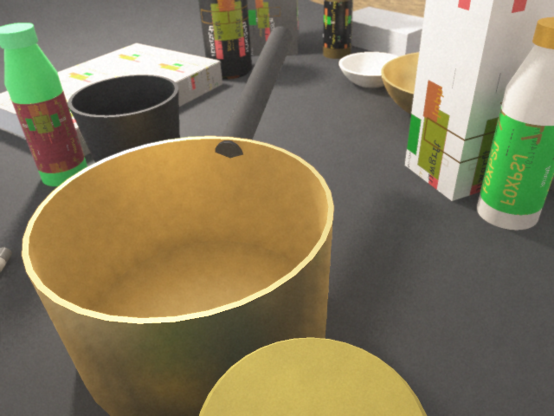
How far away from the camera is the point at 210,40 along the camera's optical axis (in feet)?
2.163

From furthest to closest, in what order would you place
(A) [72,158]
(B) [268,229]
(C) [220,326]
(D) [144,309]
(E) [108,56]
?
(E) [108,56] > (A) [72,158] > (B) [268,229] > (D) [144,309] > (C) [220,326]

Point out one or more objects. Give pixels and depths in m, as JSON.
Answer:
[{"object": "bowl", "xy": [366, 67], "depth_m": 0.679}, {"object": "box", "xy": [386, 31], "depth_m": 0.724}]

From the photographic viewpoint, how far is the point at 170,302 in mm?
339

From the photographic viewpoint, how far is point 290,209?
1.116ft

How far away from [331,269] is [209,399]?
8.18 inches

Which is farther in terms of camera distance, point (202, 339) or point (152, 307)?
point (152, 307)

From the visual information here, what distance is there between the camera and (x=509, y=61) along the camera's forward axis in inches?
14.43

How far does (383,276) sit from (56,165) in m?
0.322

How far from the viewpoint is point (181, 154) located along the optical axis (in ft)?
1.135

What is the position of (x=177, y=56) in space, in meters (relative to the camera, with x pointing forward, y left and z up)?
(0.680, 0.141, 0.212)

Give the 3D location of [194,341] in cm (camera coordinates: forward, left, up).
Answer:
(21.5, 3.7, -5.9)

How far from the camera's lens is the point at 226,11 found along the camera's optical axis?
0.632m

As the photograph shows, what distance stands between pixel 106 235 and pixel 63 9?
0.945 metres

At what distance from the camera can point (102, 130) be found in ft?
1.221

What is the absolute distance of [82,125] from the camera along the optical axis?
0.379 meters

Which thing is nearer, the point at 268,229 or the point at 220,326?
the point at 220,326

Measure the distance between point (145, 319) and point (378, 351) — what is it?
15.9cm
